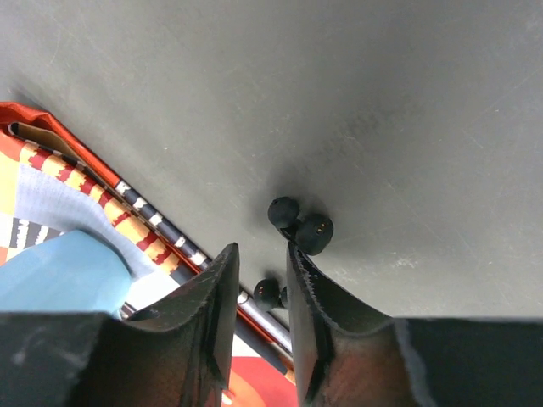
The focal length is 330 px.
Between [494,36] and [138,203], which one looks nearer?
[494,36]

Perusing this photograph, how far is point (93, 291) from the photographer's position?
209 mm

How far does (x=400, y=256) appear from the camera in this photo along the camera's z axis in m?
0.128

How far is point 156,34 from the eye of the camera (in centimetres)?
11.2

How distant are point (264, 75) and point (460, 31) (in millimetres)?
54

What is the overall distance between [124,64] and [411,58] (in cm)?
10.2

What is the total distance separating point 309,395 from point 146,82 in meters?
0.119

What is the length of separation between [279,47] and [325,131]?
0.029 meters

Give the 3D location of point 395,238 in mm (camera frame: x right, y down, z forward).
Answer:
(46, 12, 124)

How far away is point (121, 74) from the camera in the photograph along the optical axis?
12.9cm

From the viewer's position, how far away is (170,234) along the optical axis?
183 millimetres

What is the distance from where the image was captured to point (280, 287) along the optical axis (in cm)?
17.7

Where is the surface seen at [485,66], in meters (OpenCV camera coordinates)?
(0.052, -0.034, 0.079)

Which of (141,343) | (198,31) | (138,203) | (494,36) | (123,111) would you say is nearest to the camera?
(141,343)

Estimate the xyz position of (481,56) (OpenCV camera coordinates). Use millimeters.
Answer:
(50, -36, 79)

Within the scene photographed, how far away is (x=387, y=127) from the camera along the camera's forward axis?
99mm

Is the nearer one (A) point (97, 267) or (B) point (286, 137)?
(B) point (286, 137)

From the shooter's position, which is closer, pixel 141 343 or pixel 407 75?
pixel 141 343

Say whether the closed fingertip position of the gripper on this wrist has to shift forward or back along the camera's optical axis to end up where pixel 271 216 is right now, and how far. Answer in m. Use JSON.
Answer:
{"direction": "back", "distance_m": 0.018}

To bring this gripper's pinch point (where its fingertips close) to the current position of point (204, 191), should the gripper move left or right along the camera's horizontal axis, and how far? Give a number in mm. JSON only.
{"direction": "left", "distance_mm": 27}

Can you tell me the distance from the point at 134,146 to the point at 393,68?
117 mm

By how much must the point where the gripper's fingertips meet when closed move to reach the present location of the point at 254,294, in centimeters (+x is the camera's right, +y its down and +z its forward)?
(-0.5, 2.7, 2.7)

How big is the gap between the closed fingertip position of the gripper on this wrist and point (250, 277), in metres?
0.040

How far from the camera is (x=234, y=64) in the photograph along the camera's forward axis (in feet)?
0.350

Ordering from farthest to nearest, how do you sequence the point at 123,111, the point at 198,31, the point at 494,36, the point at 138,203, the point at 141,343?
the point at 138,203 > the point at 123,111 > the point at 198,31 > the point at 494,36 > the point at 141,343

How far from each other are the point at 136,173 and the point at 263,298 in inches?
3.54

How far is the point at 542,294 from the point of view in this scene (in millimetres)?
113
